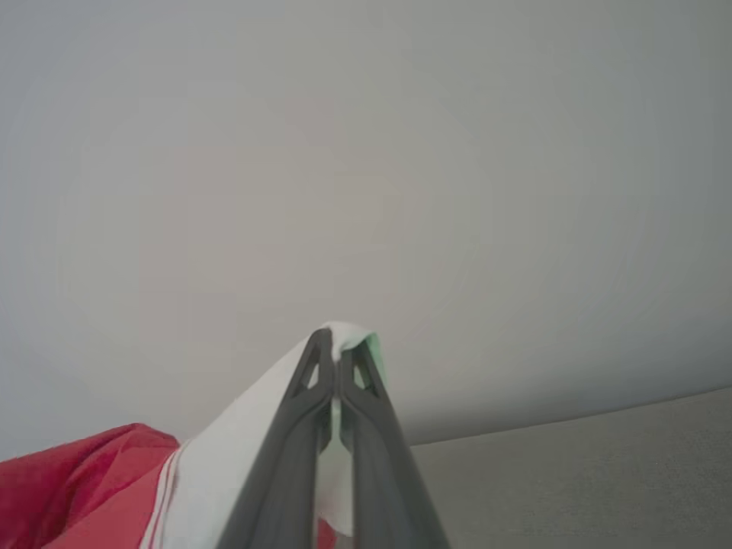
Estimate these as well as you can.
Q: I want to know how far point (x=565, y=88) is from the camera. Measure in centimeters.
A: 35.8 centimeters
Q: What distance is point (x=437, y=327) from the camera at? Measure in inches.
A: 22.0 inches
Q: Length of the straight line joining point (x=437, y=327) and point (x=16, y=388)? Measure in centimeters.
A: 83.5 centimeters
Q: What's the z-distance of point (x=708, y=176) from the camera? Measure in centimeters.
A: 39.0 centimeters
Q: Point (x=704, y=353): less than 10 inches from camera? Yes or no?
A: no
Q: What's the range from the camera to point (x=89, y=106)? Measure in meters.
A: 0.410 meters
